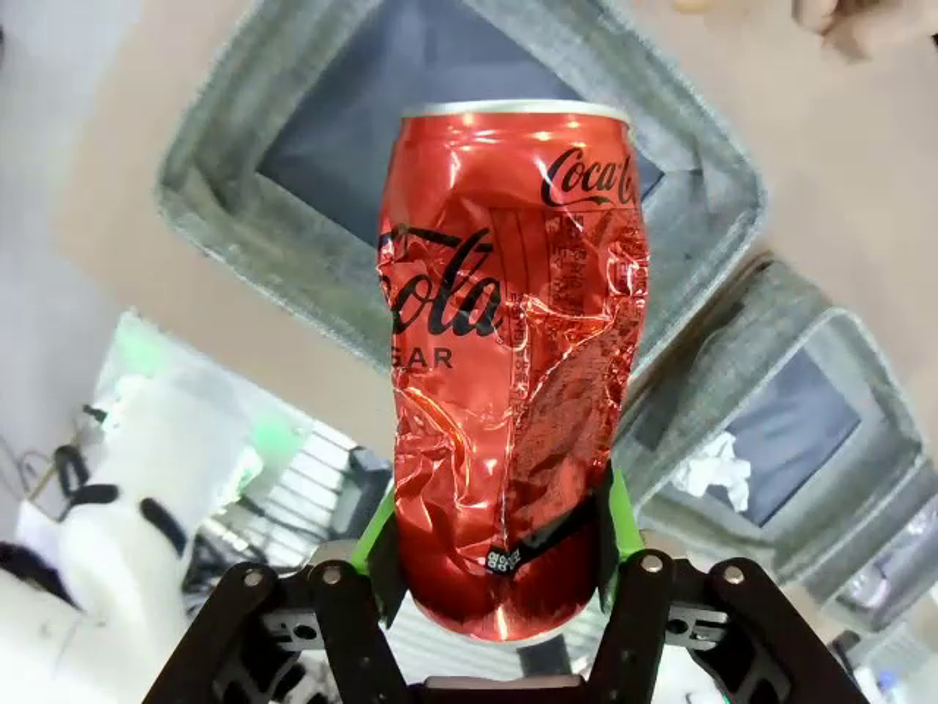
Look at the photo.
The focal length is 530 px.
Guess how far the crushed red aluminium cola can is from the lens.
9.8 centimetres.

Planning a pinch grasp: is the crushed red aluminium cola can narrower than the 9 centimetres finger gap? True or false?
True.

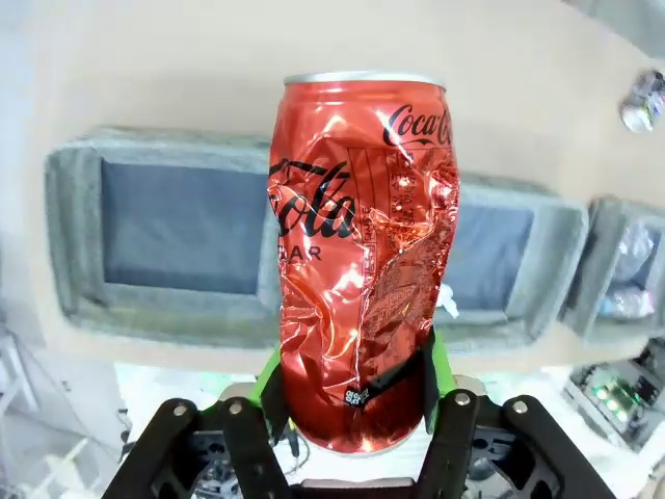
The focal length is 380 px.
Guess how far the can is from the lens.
10.1 centimetres.

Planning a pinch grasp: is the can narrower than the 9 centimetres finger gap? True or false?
True.

